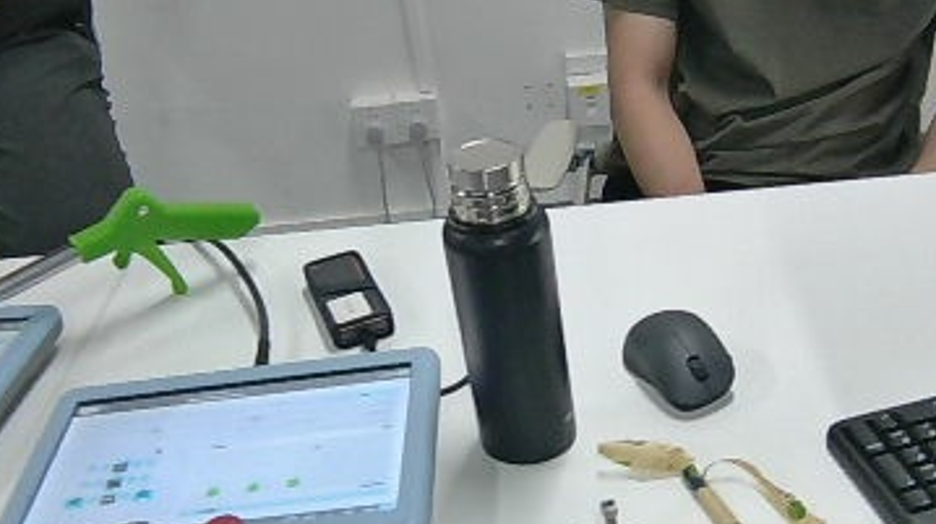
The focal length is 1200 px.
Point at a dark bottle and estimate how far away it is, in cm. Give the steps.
Position in the image: (501, 264)
Edge pixels: (458, 308), (556, 294)
Span in the image = √((556 − 458)² + (308 − 294)²) = 99 px
Actual span ≈ 6.4 cm
Distance from the camera = focal length × actual span ÷ span in the image = 1200 × 6.4 ÷ 99 = 77.6 cm
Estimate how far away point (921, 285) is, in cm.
97.7
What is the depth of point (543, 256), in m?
0.771
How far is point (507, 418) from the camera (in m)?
0.825
